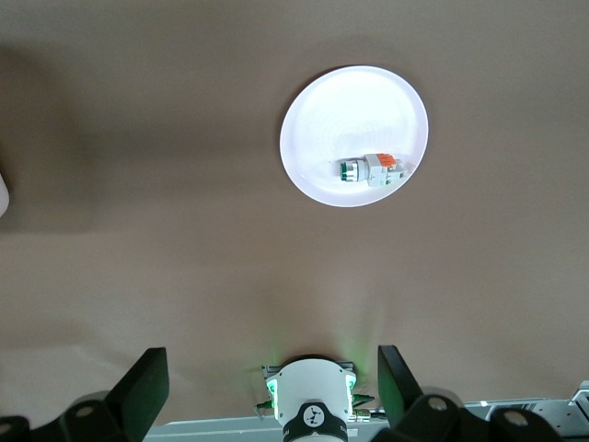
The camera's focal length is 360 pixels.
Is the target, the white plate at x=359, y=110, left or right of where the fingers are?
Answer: right
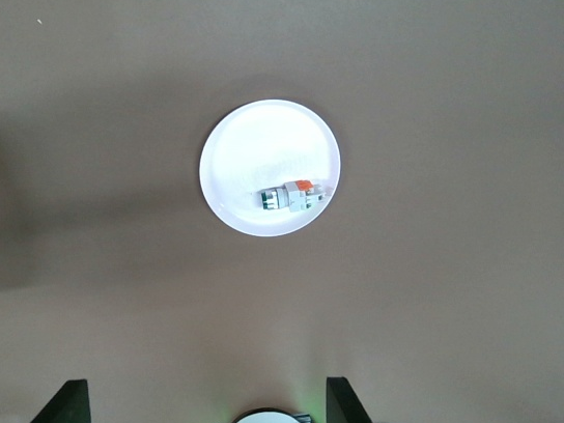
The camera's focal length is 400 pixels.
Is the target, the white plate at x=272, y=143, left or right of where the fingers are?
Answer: right
